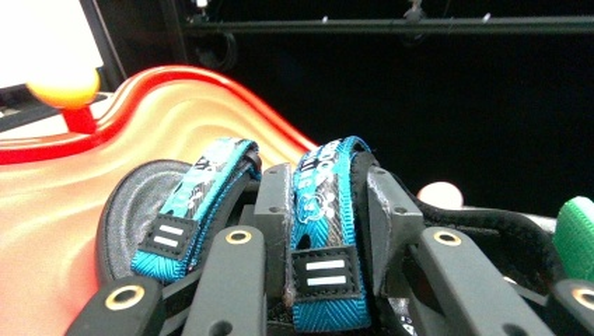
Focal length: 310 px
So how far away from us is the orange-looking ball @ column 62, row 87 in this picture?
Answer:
The camera is 159 millimetres from the orange-looking ball @ column 62, row 87.
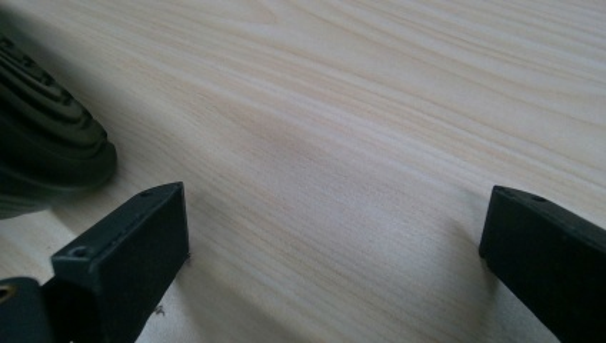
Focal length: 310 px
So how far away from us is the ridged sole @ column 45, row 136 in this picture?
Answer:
The camera is 79 millimetres from the ridged sole @ column 45, row 136.
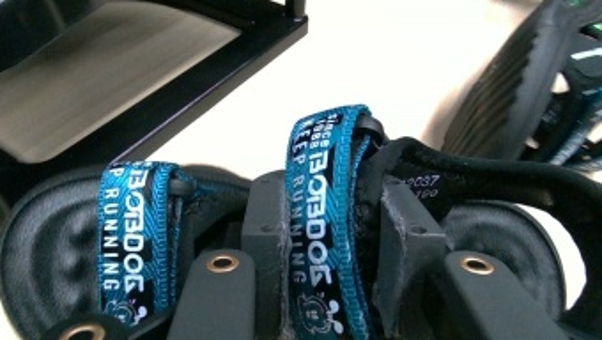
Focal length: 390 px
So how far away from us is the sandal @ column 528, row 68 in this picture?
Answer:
The camera is 169 millimetres from the sandal @ column 528, row 68.
